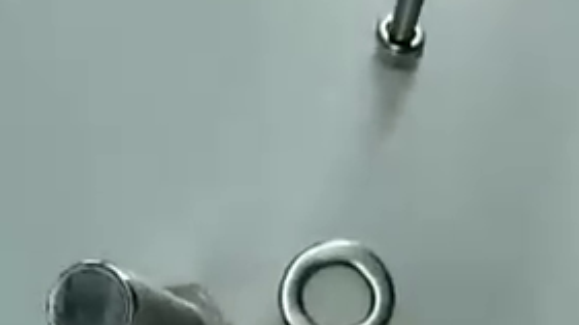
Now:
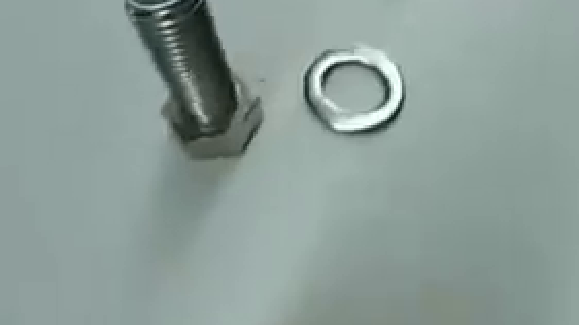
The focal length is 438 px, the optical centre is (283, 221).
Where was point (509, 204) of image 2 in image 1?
out of view
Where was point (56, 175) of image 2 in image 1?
out of view
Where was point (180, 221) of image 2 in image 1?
out of view
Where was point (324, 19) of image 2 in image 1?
[300, 199]
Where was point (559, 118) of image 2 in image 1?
[558, 297]
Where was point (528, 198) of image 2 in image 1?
out of view
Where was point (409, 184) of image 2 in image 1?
out of view
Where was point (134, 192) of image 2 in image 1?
out of view
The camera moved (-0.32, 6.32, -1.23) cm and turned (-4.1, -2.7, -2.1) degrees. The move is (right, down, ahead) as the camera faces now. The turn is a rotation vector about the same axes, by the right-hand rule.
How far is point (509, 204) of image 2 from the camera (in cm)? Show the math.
Match in image 1: out of view, so can't triangulate
Depth ≈ 13.9 cm
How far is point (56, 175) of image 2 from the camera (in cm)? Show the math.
Match in image 1: out of view, so can't triangulate
Depth ≈ 15.3 cm
